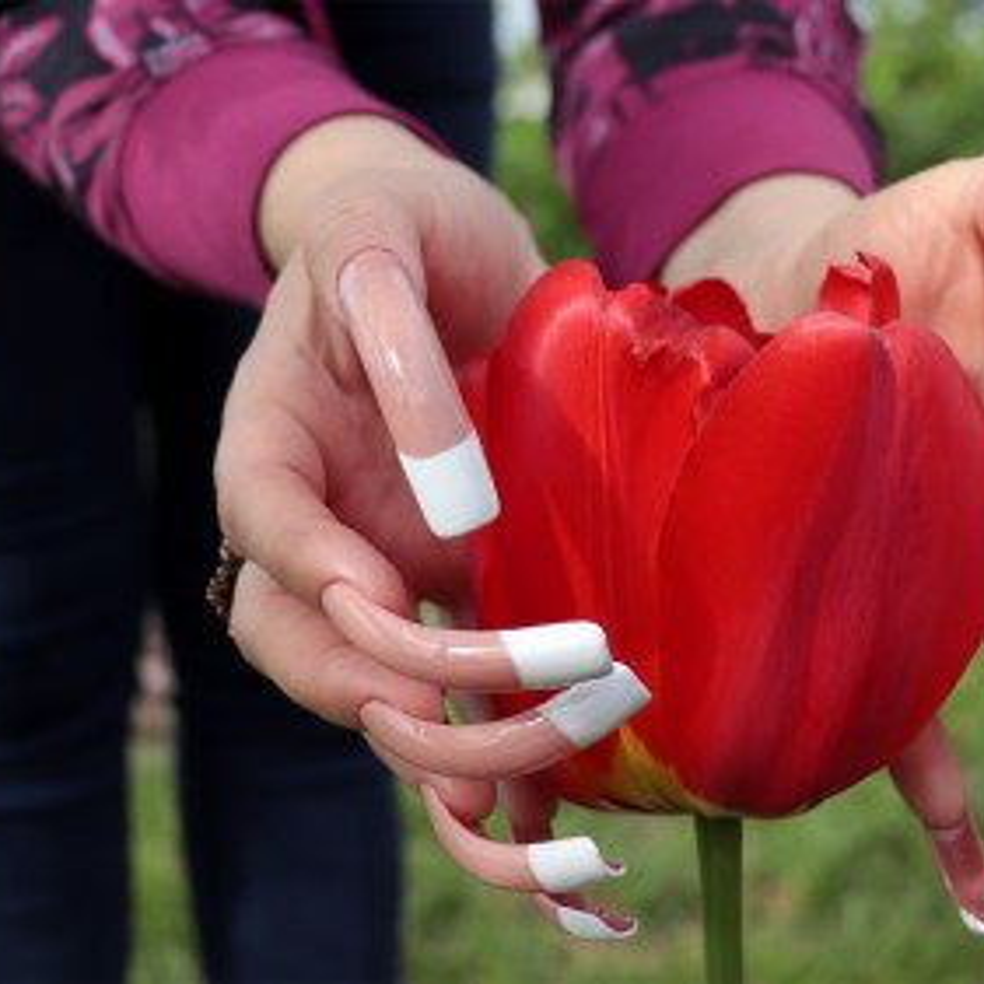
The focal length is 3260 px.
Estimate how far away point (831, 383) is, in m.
0.534
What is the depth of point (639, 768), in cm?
56.4
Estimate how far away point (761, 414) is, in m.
0.537
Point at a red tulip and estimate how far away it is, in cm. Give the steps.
Location: (737, 527)
Opposite edges: (562, 267), (891, 758)
Size in the image = √((891 − 562)² + (758 − 267)²) = 591 px
Actual size ≈ 10.0 cm
Depth = focal length × actual size ÷ size in the image = 3260 × 10.0 ÷ 591 = 55.2 cm
